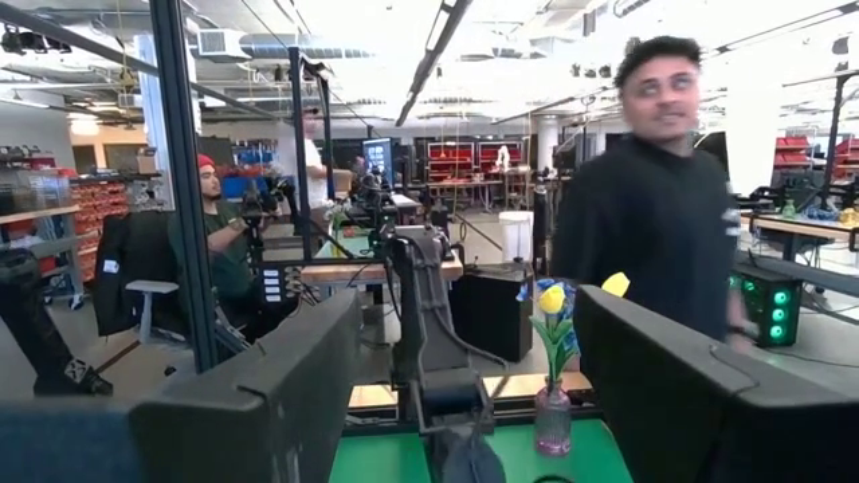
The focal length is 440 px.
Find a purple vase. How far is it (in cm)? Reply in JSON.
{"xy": [553, 442], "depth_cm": 74.6}
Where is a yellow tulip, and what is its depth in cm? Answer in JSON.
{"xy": [553, 295], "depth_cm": 64.1}
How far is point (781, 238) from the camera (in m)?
3.280
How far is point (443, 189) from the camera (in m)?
5.311
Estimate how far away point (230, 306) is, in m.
2.280
